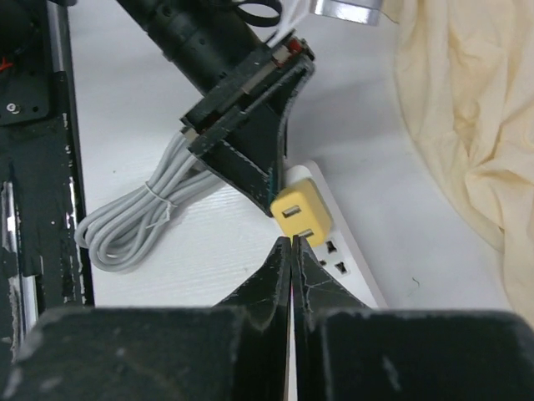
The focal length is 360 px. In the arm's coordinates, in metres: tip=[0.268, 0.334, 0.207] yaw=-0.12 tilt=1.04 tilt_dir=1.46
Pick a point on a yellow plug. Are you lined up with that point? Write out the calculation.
Yellow plug: pixel (300, 213)
Going straight down, the gripper lands at: (298, 251)
Gap right in the image ≈ 0.003 m
Gap up in the image ≈ 0.023 m
Image right, in the arm's axes = (cos(yaw), sin(yaw)) = (cos(-0.12), sin(-0.12)) = (0.993, -0.120)
Image up, in the arm's axes = (-sin(yaw), cos(yaw)) = (0.120, 0.993)
Move = gap right × image right + gap up × image up = 0.003 × (0.993, -0.120) + 0.023 × (0.120, 0.993) = (0.006, 0.022) m
Target = tip + move = (0.268, 0.334) + (0.006, 0.022) = (0.274, 0.356) m
Length of the move = √(0.006² + 0.022²) = 0.023 m
Lined up (within 0.02 m)? 0.023 ≥ 0.02, so no
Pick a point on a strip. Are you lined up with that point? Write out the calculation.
Strip: pixel (348, 263)
Going straight down, the gripper lands at: (298, 251)
Gap right in the image ≈ 0.042 m
Gap up in the image ≈ -0.011 m
Image right, in the arm's axes = (cos(yaw), sin(yaw)) = (cos(-0.12), sin(-0.12)) = (0.993, -0.120)
Image up, in the arm's axes = (-sin(yaw), cos(yaw)) = (0.120, 0.993)
Move = gap right × image right + gap up × image up = 0.042 × (0.993, -0.120) + (-0.011) × (0.120, 0.993) = (0.040, -0.016) m
Target = tip + move = (0.268, 0.334) + (0.040, -0.016) = (0.308, 0.318) m
Length of the move = √(0.040² + (-0.016)²) = 0.043 m
Lined up (within 0.02 m)? 0.043 ≥ 0.02, so no
